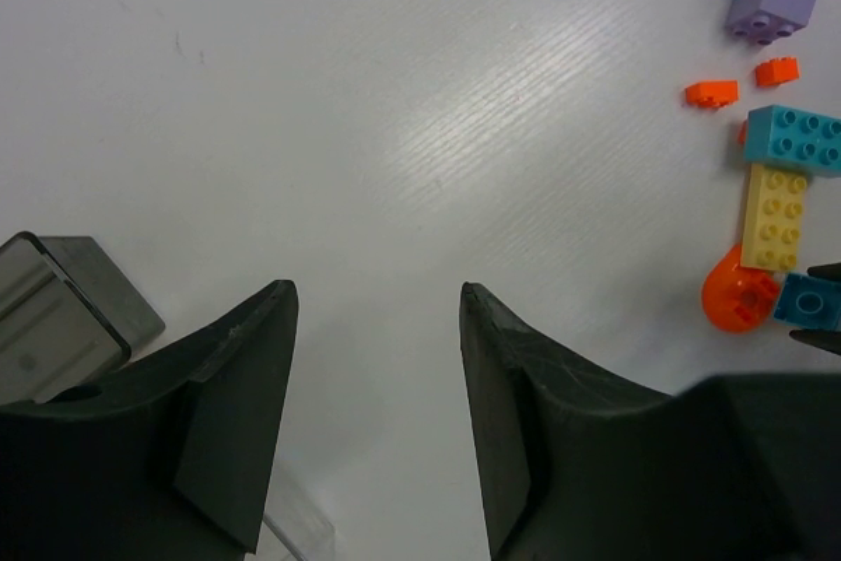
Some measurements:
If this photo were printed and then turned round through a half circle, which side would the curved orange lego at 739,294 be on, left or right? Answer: left
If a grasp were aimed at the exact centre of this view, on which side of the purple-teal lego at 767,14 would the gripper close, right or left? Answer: left
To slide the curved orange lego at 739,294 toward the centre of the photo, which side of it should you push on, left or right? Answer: right
